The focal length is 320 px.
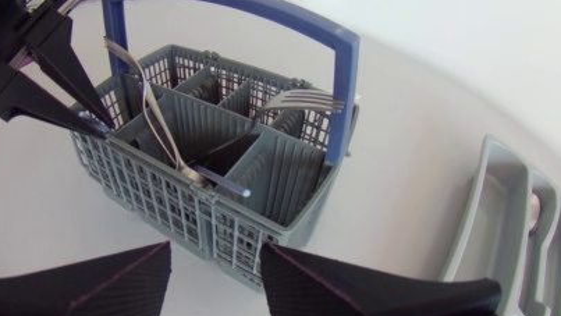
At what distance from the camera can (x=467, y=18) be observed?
1.746 ft

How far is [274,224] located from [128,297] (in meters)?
0.11

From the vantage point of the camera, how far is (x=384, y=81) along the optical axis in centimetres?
55.5

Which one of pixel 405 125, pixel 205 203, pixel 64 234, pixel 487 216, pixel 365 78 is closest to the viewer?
pixel 205 203

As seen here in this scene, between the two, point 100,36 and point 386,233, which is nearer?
point 386,233

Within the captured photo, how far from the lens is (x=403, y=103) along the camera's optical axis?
0.51m

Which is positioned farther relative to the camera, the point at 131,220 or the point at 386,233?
the point at 386,233

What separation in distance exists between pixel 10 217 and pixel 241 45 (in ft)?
1.64

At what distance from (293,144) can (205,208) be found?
0.260 feet

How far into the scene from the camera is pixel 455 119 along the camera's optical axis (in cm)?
50.6

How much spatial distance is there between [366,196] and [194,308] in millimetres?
223

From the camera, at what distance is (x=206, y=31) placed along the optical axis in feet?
2.09

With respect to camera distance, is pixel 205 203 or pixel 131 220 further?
pixel 131 220

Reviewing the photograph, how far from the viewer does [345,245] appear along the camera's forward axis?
0.31 metres

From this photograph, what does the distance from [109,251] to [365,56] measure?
1.901 ft

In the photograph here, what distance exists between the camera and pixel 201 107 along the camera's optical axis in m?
0.26

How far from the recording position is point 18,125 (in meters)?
0.38

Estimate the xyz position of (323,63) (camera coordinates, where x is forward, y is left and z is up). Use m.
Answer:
(0.573, -0.085, 0.175)

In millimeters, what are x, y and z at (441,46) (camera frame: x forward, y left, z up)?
(605, -366, 241)

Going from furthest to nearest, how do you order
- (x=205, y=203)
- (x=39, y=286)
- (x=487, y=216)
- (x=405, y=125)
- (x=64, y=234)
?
(x=405, y=125) → (x=487, y=216) → (x=64, y=234) → (x=205, y=203) → (x=39, y=286)

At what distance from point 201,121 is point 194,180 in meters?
0.08

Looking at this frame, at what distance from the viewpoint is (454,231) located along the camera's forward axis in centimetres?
33.6

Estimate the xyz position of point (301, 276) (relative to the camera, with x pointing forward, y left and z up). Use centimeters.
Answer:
(8.9, -0.7, -3.5)
